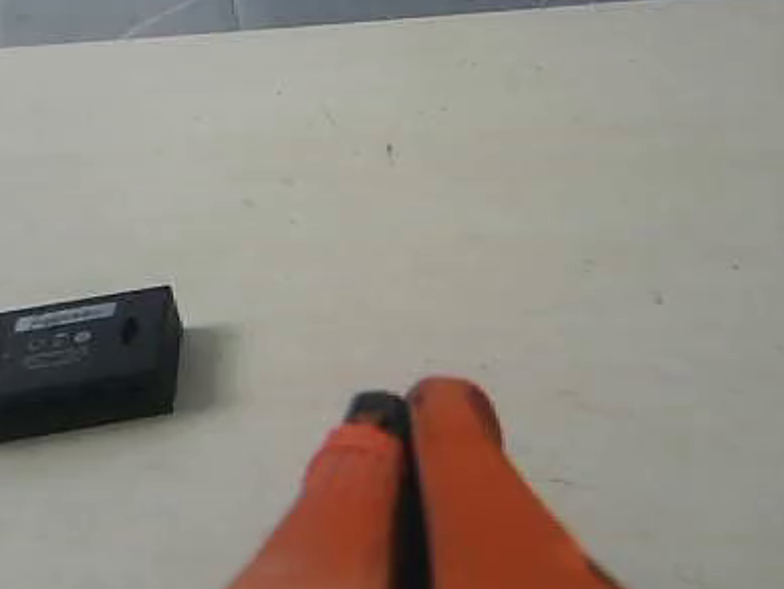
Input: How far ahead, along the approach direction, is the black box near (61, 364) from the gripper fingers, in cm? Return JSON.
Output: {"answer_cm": 24.0}
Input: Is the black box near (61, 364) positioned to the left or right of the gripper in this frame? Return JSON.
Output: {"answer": "left"}
